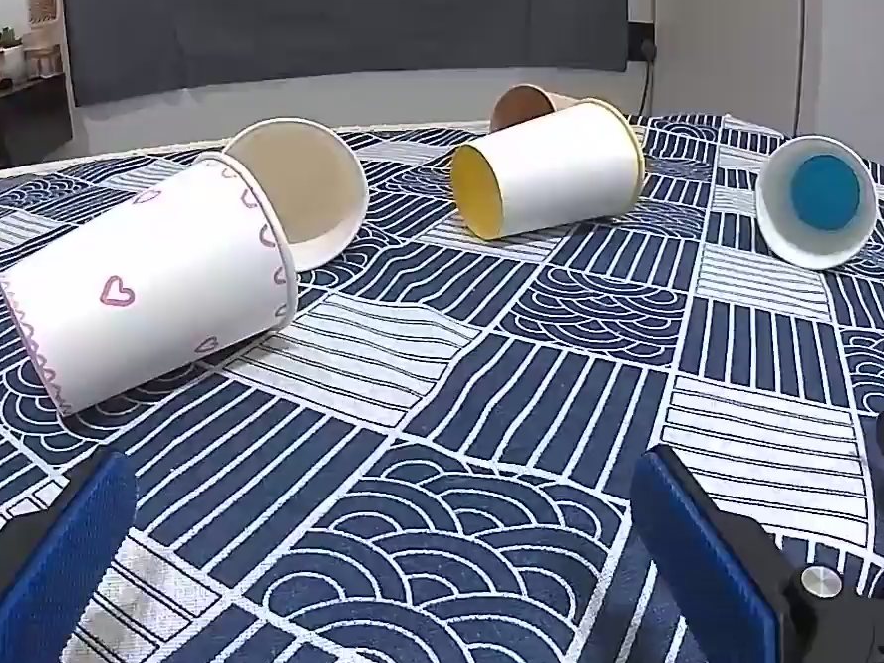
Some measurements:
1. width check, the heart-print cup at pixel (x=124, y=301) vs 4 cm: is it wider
yep
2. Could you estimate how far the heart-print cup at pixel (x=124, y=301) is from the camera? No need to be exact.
about 18 cm
